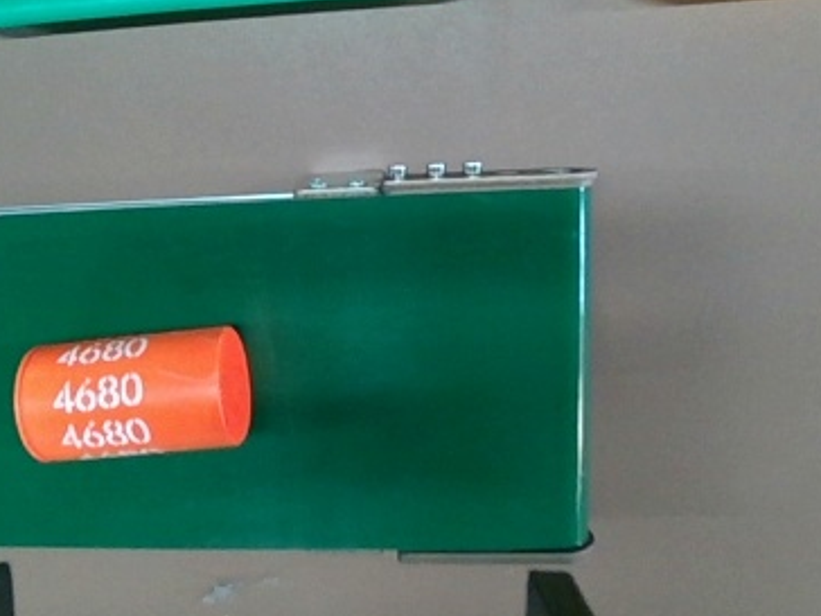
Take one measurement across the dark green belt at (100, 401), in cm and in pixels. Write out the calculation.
Real size ≈ 14.9 cm
Edge pixels: (100, 206), (100, 547)
Size in pixels = 547 − 206 = 341 px
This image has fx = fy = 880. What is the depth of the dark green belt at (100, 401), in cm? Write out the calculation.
Depth = focal length × real size ÷ size in pixels = 880 × 14.9 ÷ 341 = 38.5 cm
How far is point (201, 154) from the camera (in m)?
0.408
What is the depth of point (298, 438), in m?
0.358
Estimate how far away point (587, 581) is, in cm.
43.6
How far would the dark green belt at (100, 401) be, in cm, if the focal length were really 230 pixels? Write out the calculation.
Depth = focal length × real size ÷ size in pixels = 230 × 14.9 ÷ 341 = 10.0 cm
